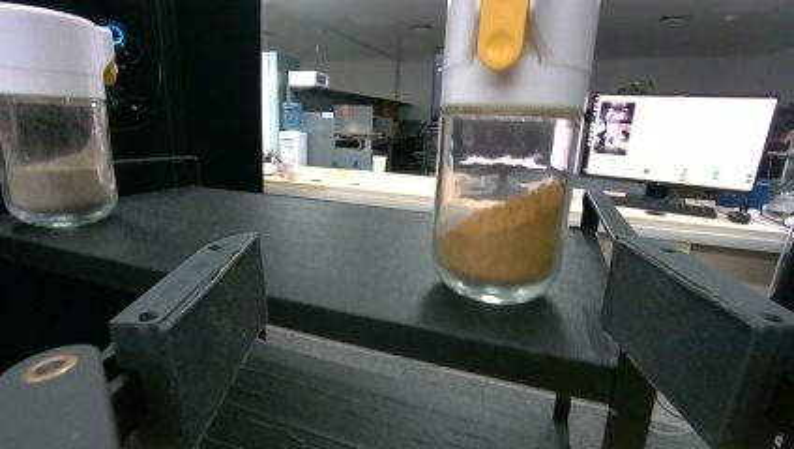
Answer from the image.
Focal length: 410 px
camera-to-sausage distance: Sausage not visible
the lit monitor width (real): 0.36 metres
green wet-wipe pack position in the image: Not in frame
